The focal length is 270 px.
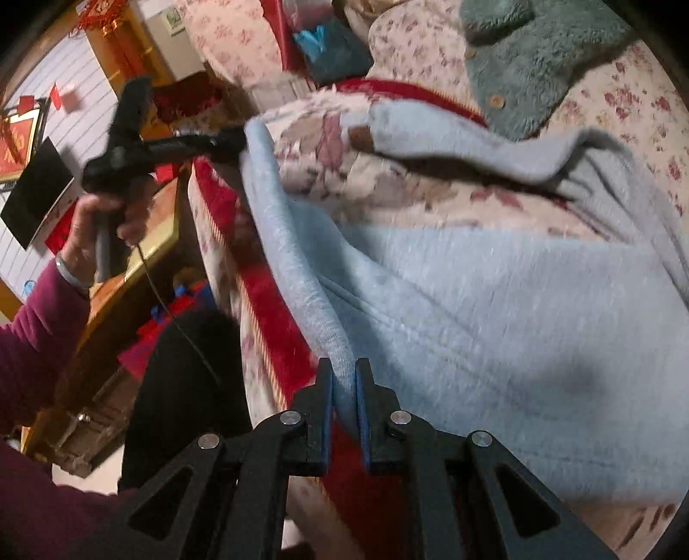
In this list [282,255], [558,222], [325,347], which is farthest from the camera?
[558,222]

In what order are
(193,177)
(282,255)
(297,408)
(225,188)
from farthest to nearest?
(193,177) → (225,188) → (282,255) → (297,408)

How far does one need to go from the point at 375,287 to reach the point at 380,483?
127 millimetres

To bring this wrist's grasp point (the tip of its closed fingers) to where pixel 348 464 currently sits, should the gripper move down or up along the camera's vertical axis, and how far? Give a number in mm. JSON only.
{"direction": "down", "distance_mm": 70}

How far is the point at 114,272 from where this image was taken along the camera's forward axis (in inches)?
7.97

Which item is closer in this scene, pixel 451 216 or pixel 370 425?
pixel 370 425

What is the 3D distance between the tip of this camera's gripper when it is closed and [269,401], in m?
0.11

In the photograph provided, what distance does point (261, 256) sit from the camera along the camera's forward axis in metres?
0.33

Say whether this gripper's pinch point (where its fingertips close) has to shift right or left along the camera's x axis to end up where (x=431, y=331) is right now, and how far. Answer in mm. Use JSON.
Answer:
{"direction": "right", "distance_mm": 54}

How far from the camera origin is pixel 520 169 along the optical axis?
0.25 m

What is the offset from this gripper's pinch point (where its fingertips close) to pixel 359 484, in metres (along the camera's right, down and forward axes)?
(0.010, 0.080, 0.005)

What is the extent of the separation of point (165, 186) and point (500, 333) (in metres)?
1.54

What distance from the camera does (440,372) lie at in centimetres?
14.3

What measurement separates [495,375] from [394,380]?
63mm

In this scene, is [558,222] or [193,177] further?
[193,177]

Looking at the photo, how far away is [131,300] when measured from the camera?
50.0 cm

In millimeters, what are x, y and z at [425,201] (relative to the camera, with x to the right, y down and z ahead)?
(104, -117, 300)

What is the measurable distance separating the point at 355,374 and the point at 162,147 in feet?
0.79

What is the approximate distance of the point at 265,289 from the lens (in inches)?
10.96

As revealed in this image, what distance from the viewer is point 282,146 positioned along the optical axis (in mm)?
379

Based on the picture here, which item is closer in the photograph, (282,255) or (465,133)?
(282,255)

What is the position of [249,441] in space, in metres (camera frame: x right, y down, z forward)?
(-0.027, 0.043, 0.067)

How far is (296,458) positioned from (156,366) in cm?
27.8

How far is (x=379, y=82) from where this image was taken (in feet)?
1.52

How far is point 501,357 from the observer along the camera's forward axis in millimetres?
139

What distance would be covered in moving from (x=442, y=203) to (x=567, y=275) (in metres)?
0.18

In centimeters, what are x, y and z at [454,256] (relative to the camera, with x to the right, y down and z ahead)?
(8.9, -3.0, 19.1)
